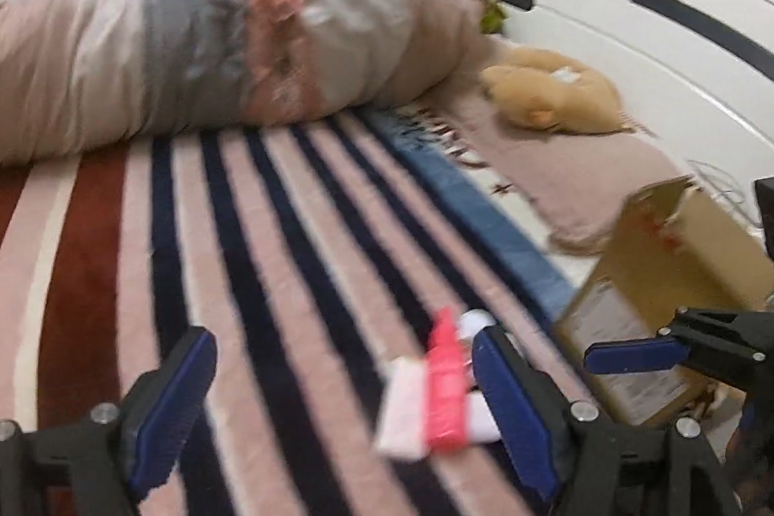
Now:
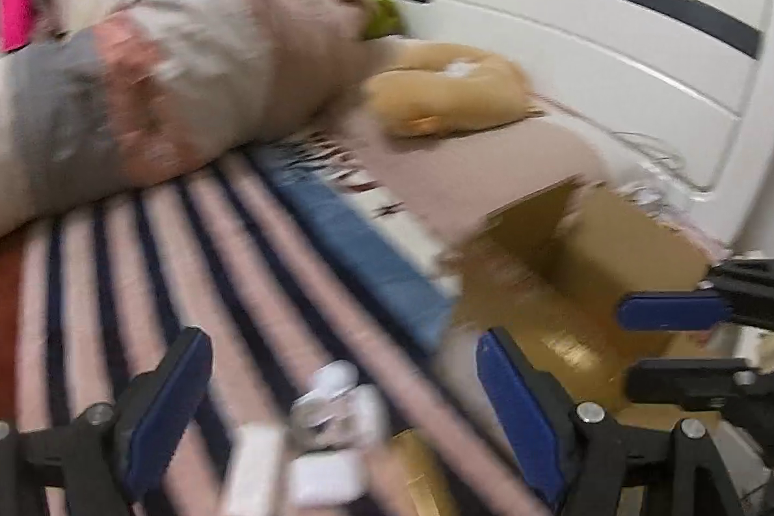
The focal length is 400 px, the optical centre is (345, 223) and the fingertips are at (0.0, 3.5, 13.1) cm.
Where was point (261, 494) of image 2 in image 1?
[420, 427]
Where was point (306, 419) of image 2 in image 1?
[460, 357]
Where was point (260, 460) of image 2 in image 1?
[416, 392]
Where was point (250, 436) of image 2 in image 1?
[402, 370]
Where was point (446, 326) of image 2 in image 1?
[563, 294]
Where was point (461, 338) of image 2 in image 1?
[584, 304]
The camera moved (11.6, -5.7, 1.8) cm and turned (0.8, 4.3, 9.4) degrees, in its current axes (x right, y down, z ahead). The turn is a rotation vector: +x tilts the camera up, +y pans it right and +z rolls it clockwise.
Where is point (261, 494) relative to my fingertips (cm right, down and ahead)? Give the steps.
Same point in image 1: (420, 427)
Lens distortion: too large to triangulate
Estimated depth ≈ 23.6 cm
Right of the camera ≈ -6.1 cm
Down from the camera ≈ 19.6 cm
From the fingertips = (right, down, depth) − fingertips = (-6.1, 19.6, 23.6) − (0.0, 3.5, 13.1) = (-6.1, 16.1, 10.5) cm
If I closed now, would that point be between the fingertips? no
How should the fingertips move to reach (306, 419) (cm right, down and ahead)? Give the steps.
Same point in image 1: (460, 357)
Lens distortion: too large to triangulate
Estimated depth ≈ 29.3 cm
Right of the camera ≈ -3.1 cm
Down from the camera ≈ 15.7 cm
From the fingertips = (right, down, depth) − fingertips = (-3.1, 15.7, 29.3) − (0.0, 3.5, 13.1) = (-3.1, 12.2, 16.2) cm
If I closed now, would that point be between the fingertips? no
